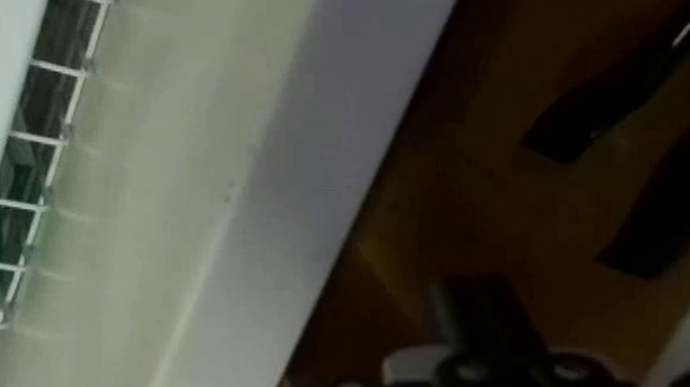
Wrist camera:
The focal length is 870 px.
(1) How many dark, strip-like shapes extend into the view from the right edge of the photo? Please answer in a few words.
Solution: Two dark shapes
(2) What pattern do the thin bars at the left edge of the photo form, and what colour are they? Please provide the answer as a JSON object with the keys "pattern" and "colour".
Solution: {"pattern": "grid", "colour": "white"}
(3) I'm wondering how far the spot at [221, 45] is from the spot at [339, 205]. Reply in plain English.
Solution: Estimated: 6.4cm.
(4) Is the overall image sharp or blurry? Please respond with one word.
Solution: Blurry
